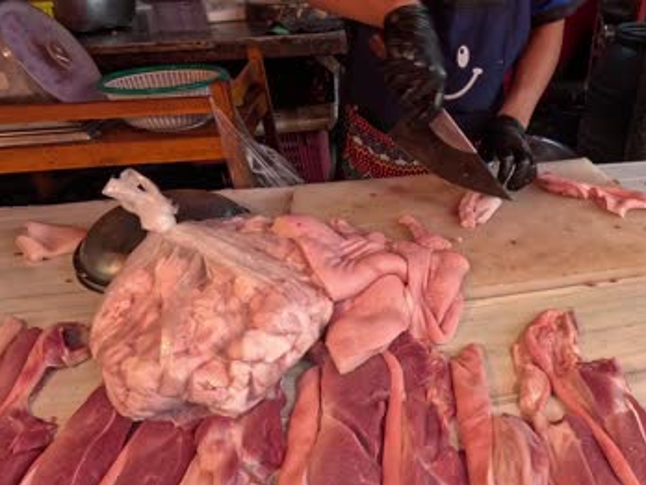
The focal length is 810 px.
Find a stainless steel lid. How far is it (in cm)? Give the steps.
Position in the image: (130, 235)
Edges: (75, 264), (221, 196)
Size in pixels = sqrt((221 - 75)^2 + (264 - 196)^2) = 161 px
Real size: about 20.0 cm
Distance = focal length * real size / size in pixels = 810 * 20.0 / 161 = 100.6 cm
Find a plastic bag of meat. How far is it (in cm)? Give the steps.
Position in the image: (203, 313)
Edges: (103, 374), (299, 251)
Size in pixels = sqrt((299 - 103)^2 + (374 - 251)^2) = 231 px
Real size: about 24.2 cm
Distance = focal length * real size / size in pixels = 810 * 24.2 / 231 = 84.9 cm
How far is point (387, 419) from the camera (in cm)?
83.0
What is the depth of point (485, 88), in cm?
131.8
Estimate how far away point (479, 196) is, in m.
1.141
